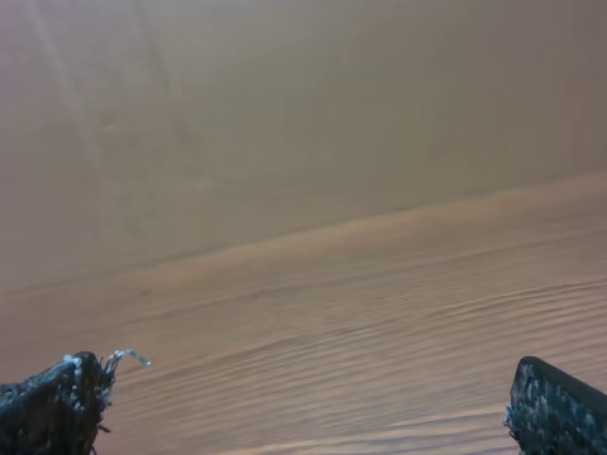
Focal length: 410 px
Checking: how far is the spot at x=263, y=389 from my camera right now? Report lengths in mm. 361
From where this photo was taken, how far away is the spot at x=570, y=89? Report lengths in mm. 555
depth from camera for the spot at x=51, y=402
Report lengths in mm. 74
Which of the spot at x=15, y=253 and the spot at x=514, y=197 is the camera farther from? spot at x=15, y=253
